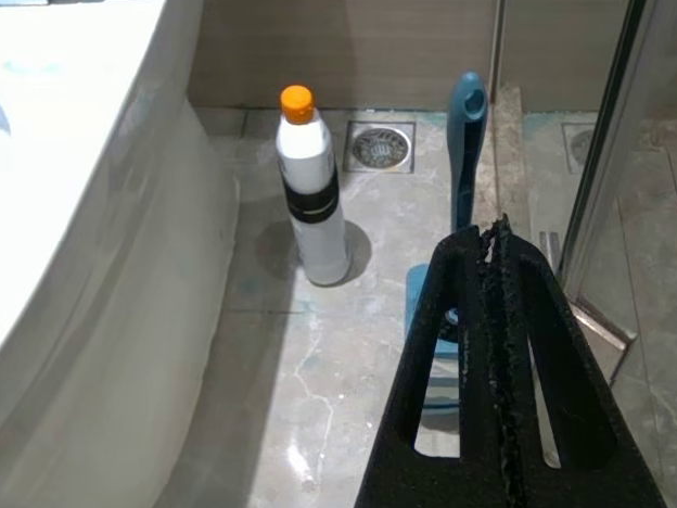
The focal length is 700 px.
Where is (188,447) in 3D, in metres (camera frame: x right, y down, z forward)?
(-0.140, 0.184, 0.671)

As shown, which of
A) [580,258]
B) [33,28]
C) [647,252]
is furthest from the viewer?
[647,252]

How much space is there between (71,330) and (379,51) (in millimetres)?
552

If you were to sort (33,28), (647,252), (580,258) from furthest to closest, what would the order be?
(647,252) > (33,28) > (580,258)

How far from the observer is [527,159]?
0.807 meters

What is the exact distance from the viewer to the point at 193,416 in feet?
2.259

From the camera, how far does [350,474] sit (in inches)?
25.88

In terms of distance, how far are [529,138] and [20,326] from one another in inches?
25.03

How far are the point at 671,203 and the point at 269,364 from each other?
48.3cm

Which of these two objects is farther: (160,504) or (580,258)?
(160,504)

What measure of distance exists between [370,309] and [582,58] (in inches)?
15.05

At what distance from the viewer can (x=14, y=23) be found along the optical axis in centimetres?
54.1

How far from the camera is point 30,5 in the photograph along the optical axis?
55.4 cm

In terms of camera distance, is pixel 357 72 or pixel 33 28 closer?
pixel 33 28

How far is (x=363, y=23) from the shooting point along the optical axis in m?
0.828

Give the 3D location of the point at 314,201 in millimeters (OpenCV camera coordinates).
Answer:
(-21, -49, 681)

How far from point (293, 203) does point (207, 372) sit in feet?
0.632

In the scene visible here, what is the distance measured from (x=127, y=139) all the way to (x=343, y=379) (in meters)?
0.350

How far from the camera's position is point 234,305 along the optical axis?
2.502ft

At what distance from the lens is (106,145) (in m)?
0.439

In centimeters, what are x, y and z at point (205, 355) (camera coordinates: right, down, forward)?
(-13.3, 10.5, 72.8)

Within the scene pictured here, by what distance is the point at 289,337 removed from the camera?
739 mm

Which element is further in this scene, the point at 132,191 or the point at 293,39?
the point at 293,39
